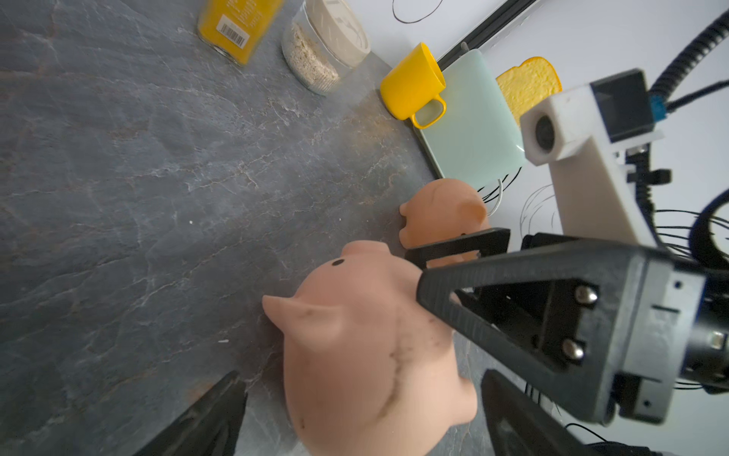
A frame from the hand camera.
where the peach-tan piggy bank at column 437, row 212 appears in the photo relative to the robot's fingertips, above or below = above
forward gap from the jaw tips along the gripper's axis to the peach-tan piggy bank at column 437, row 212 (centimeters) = 21
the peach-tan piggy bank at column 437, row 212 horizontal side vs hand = right
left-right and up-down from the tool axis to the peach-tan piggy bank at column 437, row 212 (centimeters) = right 9 / down 3
